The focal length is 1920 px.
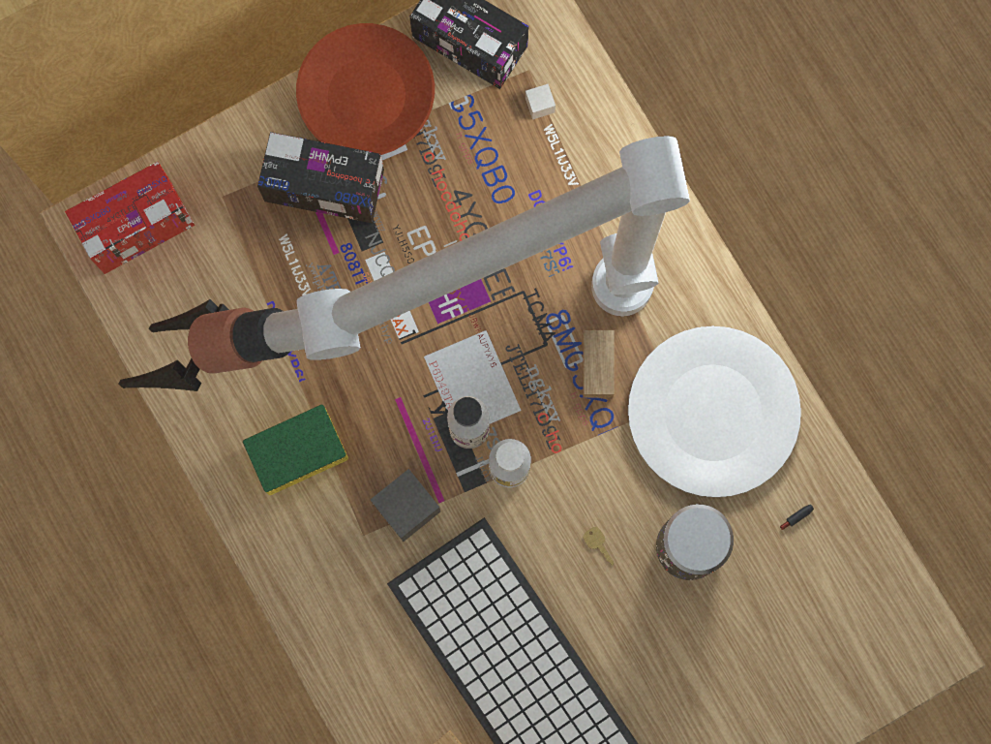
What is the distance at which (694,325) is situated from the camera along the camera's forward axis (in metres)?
2.173

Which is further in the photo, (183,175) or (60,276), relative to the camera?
(60,276)

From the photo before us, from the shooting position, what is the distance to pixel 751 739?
2.096m

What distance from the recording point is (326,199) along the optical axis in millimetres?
2127

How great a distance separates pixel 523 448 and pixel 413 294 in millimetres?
329

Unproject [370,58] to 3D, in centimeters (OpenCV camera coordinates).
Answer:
(-14.5, -36.2, 222.1)

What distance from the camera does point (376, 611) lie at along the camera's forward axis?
212.0 centimetres

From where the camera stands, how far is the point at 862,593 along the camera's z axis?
6.964ft

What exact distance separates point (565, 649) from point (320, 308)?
51.2 centimetres

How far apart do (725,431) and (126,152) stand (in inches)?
36.63

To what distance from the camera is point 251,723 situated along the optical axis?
301.5 cm

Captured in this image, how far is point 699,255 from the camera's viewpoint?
218.6 centimetres

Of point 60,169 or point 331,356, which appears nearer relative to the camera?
point 331,356

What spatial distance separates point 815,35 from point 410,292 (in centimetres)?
160.4

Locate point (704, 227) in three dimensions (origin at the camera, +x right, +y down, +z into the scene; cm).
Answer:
(23.8, -16.5, 219.2)

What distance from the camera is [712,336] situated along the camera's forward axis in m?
2.155

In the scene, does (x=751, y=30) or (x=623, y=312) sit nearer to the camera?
(x=623, y=312)
